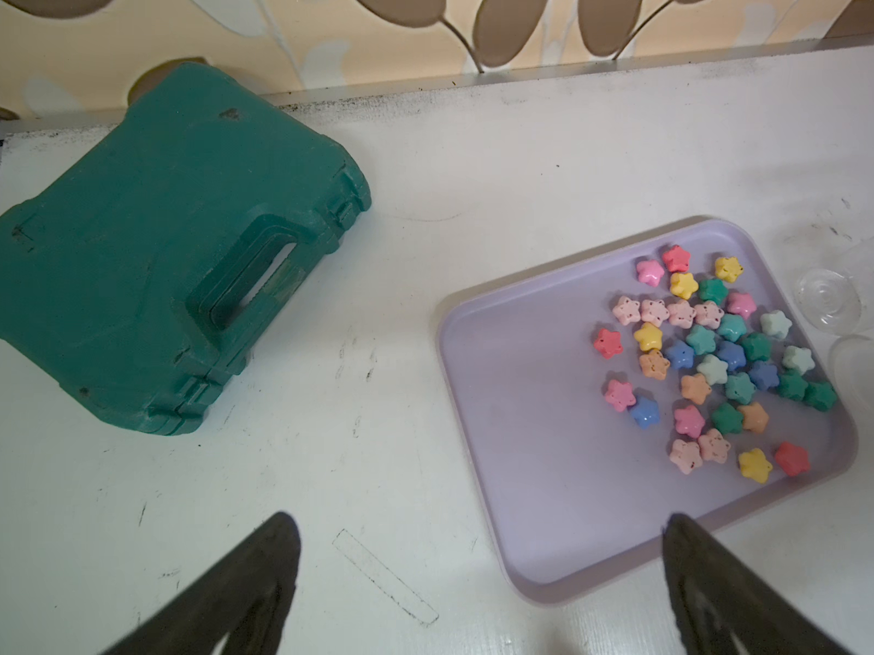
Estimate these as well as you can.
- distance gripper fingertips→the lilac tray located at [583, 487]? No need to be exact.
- It's 8 inches.
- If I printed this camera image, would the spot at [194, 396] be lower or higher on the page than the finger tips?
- The spot at [194, 396] is higher in the camera image.
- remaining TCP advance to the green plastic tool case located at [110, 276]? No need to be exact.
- Approximately 7 inches.
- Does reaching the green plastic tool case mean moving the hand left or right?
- My answer: left.
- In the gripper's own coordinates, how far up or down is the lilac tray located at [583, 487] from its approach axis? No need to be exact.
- Move the gripper 6 inches down.
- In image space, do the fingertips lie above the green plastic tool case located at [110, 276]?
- No.
